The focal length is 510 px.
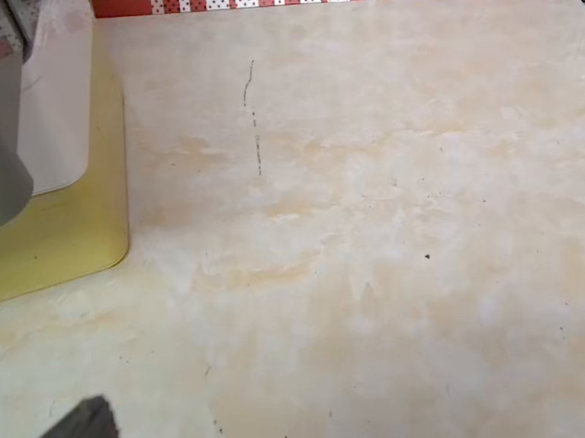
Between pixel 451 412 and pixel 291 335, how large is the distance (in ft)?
0.319

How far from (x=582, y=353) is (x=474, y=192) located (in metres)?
0.123

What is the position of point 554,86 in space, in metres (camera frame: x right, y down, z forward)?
(0.236, -0.111, 0.425)

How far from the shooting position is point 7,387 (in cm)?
32.1

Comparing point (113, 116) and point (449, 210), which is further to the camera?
point (113, 116)

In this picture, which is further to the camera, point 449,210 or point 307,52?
point 307,52

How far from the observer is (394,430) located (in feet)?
0.911

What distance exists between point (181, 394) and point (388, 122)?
0.243 metres

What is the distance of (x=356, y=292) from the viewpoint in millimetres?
328

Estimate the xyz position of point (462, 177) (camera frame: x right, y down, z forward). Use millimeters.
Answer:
(130, -30, 374)

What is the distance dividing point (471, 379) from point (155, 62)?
0.390m

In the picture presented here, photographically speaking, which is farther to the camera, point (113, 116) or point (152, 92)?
point (152, 92)

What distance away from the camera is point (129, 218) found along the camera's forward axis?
0.384 metres

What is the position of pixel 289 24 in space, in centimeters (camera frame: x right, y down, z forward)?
(-0.2, -19.4, 52.8)

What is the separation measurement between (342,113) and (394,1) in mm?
191

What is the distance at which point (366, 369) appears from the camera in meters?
0.298

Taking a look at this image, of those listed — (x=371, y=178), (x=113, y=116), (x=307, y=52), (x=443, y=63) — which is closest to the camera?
(x=371, y=178)

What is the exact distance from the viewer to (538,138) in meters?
0.390

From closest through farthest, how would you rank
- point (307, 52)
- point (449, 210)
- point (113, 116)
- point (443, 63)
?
point (449, 210) < point (113, 116) < point (443, 63) < point (307, 52)

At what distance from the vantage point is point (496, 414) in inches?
10.82

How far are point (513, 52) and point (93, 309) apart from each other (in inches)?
16.02

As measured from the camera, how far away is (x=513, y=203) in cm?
35.4

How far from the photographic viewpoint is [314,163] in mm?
400
